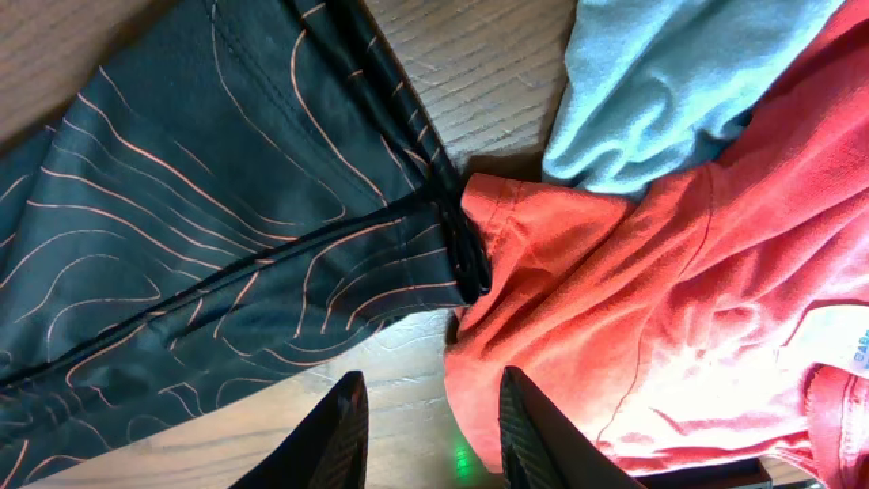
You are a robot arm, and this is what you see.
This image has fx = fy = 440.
To face the dark garment at (x=234, y=224) head-on, the hand should translate 0.08 m to the left and 0.00 m up.
To face the light blue garment at (x=674, y=61) head-on, the hand should translate 0.07 m to the right and 0.07 m up.
Looking down the gripper's axis, the fingertips are behind the light blue garment at (x=674, y=61) by 0.07 m.
For the fingers to line up with the red garment at (x=646, y=303), the hand should shift 0.08 m to the right.
